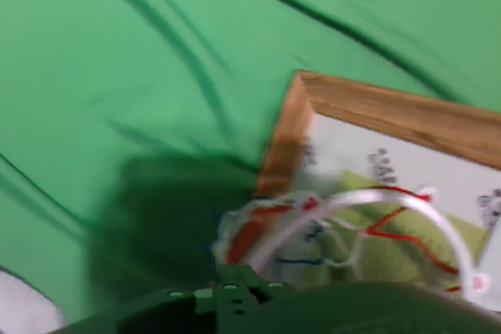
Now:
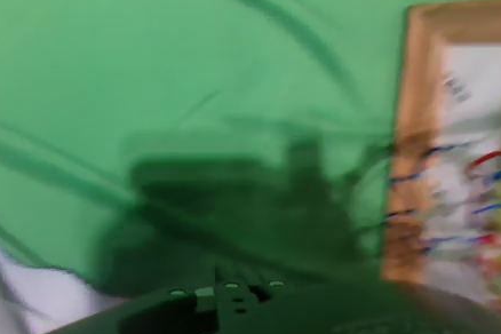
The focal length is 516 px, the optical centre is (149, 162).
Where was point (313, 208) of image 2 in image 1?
[170, 224]
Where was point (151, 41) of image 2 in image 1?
[58, 35]
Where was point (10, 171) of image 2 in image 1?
out of view
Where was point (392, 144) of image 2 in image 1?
[252, 186]
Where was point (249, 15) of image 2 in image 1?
[152, 37]
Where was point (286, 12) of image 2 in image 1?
[186, 43]
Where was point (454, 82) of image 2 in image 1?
[310, 145]
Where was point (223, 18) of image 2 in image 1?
[128, 33]
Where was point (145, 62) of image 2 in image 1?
[48, 52]
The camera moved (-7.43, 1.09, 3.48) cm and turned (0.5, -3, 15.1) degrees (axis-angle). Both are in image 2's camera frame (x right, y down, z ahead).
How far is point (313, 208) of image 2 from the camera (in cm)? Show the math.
Same point in image 1: (170, 224)
Lens distortion: small
Without the rotation = (170, 224) rotated by (-0.5, 3, -15.1) degrees = (213, 218)
Disparity in x = 213 - 313 = -100 px
Pixels from centre = 213 - 149 = 64 px
Depth = (focal length * move right - pixels from centre * move ahead) / disparity = (516 * (-7.43) - 64 * 3.48) / (-100) = (-3833.88 - 222.72) / (-100) = -4056.6 / (-100) = 40.6 cm
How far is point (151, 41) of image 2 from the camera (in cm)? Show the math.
Same point in image 1: (58, 35)
Lens distortion: small
Without the rotation = (58, 35) rotated by (-0.5, 3, -15.1) degrees = (57, 65)
Disparity in x = 57 - 151 = -94 px
Pixels from centre = 57 - 149 = -92 px
Depth = (focal length * move right - pixels from centre * move ahead) / disparity = (516 * (-7.43) - (-92) * 3.48) / (-94) = (-3833.88 - (-320.16)) / (-94) = -3513.72 / (-94) = 37.4 cm
